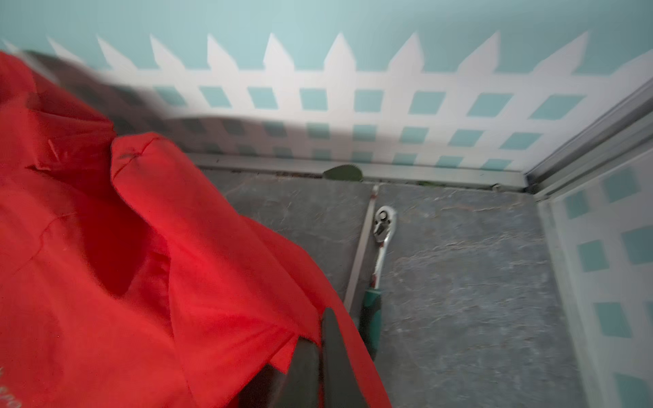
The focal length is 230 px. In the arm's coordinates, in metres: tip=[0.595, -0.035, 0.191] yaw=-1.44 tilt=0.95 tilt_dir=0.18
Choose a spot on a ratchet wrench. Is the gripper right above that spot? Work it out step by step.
Ratchet wrench: pixel (380, 240)
Going straight down, the gripper lands at: (334, 327)
Gap right in the picture ≈ 0.055 m
Gap up in the picture ≈ 0.083 m
Picture right, in the arm's axes = (cos(yaw), sin(yaw)) = (cos(-1.44), sin(-1.44)) = (0.130, -0.991)
Picture up, in the arm's axes = (-sin(yaw), cos(yaw)) = (0.991, 0.130)
Move = gap right · picture right + gap up · picture up = 0.055 · (0.130, -0.991) + 0.083 · (0.991, 0.130) = (0.089, -0.044) m
Goal = tip + move = (0.595, -0.035) + (0.089, -0.044) = (0.684, -0.079) m
Distance to move = √(0.089² + (-0.044)²) = 0.099 m
Lined up (within 0.02 m)? 0.099 ≥ 0.02, so no
